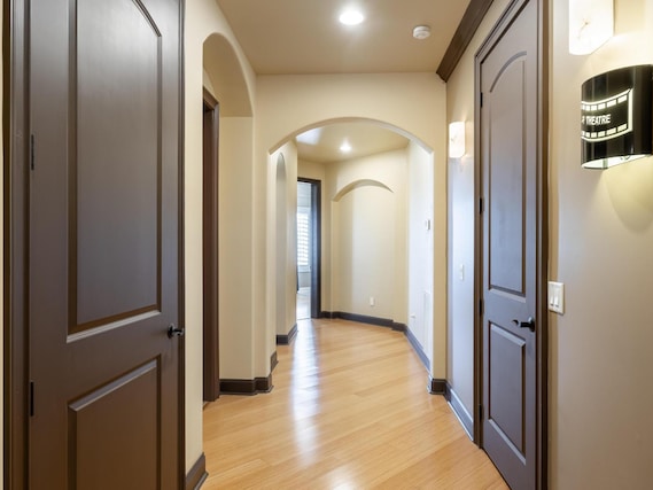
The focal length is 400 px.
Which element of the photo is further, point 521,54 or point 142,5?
point 521,54

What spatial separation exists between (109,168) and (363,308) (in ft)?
18.6

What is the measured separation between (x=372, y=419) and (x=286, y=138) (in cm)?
237

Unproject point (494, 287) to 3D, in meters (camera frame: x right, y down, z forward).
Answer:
(0.97, 0.25, 2.33)

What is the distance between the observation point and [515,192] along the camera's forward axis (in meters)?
2.00

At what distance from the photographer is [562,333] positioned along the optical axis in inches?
62.6

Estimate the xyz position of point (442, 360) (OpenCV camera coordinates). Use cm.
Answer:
(99, 98, 342)

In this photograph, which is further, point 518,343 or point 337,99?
point 337,99

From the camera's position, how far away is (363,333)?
19.3 ft

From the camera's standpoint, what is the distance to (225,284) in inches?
135

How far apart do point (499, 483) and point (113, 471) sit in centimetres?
187

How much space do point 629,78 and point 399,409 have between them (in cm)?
267

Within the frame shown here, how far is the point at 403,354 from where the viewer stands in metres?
4.74

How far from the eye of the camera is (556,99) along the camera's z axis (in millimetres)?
1630

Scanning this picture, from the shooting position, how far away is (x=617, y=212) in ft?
4.11

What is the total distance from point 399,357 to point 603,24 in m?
3.88

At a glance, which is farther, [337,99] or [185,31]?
[337,99]

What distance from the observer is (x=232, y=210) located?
3402mm

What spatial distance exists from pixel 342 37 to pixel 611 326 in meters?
2.48

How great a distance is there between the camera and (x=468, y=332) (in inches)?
109

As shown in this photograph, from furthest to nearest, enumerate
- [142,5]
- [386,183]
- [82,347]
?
[386,183]
[142,5]
[82,347]

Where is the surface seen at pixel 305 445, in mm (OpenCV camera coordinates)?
(-129, 1268, 2558)

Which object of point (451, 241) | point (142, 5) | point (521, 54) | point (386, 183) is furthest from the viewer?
point (386, 183)
